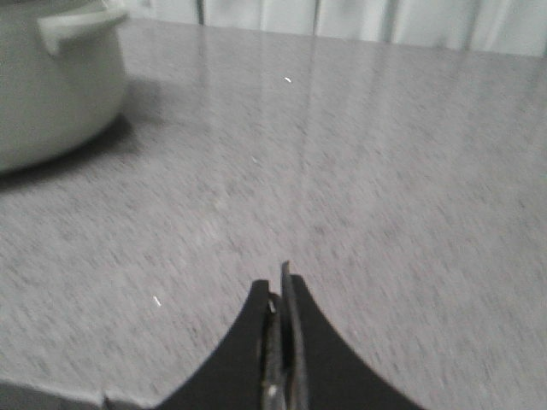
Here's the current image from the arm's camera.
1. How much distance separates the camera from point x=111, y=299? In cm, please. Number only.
25
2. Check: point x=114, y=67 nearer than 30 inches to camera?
Yes.
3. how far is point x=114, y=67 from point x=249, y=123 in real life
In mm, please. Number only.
137
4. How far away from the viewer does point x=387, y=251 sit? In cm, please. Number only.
29
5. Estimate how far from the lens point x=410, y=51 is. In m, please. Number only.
0.64
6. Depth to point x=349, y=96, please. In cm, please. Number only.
50
